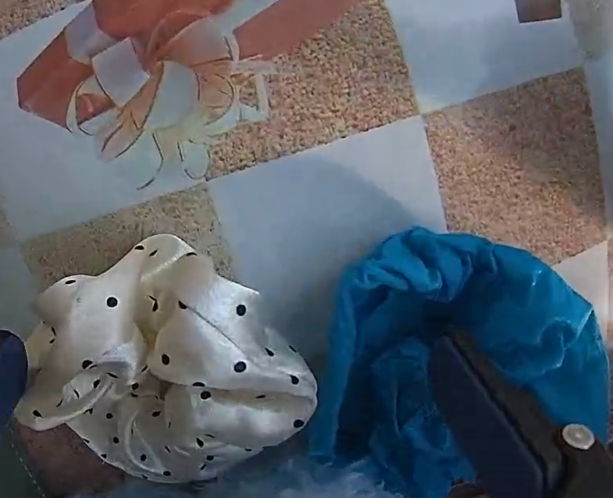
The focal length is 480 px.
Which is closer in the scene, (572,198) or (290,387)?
(290,387)

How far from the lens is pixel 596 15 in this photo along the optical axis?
0.428 feet

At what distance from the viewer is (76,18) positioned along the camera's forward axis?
0.115m

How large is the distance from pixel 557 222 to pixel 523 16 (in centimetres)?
6.9

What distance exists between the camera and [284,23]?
0.403 feet

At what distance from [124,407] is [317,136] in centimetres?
9.1

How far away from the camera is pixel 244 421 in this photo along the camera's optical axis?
0.105m

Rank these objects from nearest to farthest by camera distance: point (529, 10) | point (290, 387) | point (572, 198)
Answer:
point (290, 387)
point (529, 10)
point (572, 198)

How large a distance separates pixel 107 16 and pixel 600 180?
171 mm

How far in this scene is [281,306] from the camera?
0.486ft

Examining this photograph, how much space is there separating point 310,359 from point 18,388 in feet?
0.297

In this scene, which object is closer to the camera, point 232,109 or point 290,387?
point 290,387

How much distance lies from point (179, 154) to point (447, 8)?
9.1 cm

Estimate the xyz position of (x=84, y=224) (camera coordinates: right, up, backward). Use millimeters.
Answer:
(-67, 7, -134)

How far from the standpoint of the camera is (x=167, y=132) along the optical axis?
12.9 cm

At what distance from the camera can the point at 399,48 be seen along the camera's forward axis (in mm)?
128

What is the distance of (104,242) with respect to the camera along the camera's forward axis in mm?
136

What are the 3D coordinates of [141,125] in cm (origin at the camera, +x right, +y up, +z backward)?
(-4.6, 3.5, -12.7)

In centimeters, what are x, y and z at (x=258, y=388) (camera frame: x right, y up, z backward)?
(-1.0, -3.1, -10.2)

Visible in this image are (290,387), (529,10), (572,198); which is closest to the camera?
(290,387)

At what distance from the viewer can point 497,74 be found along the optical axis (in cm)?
13.3

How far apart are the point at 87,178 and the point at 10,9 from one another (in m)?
0.059

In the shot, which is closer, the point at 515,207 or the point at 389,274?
the point at 389,274
